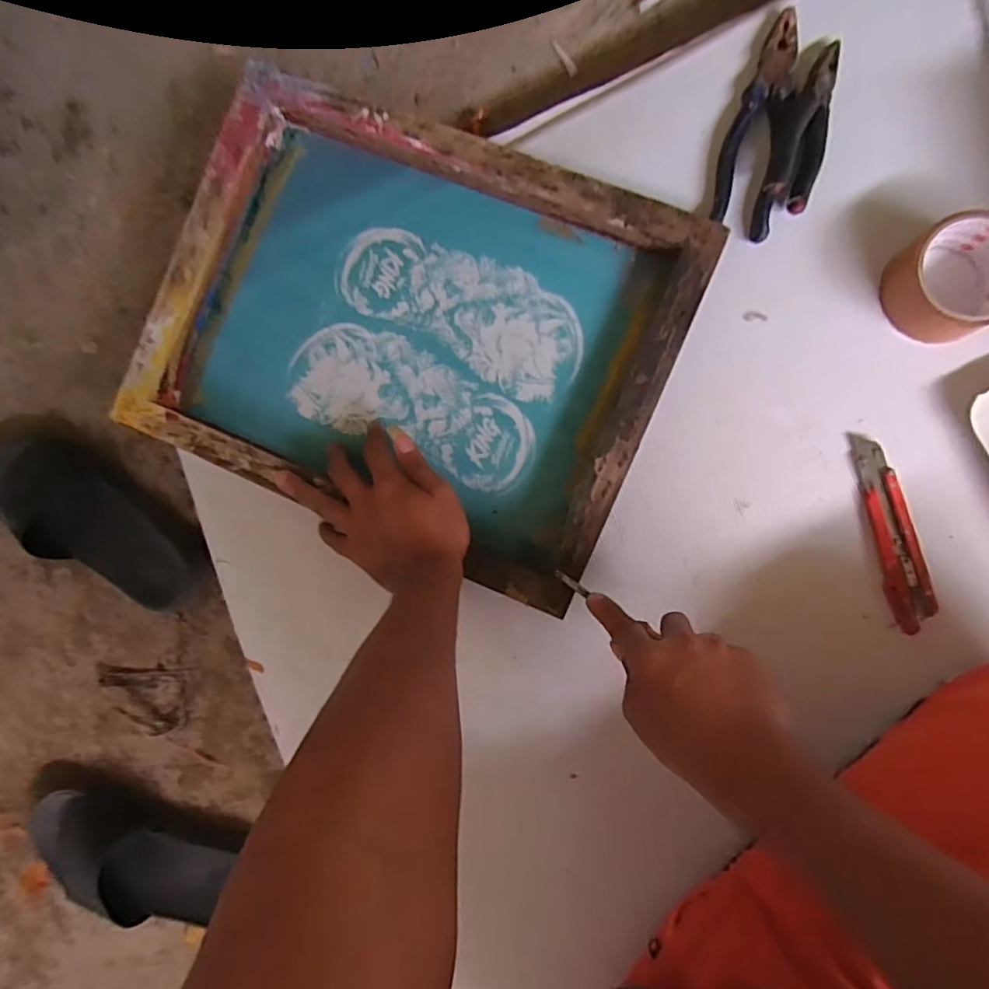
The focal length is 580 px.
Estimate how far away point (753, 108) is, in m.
0.49
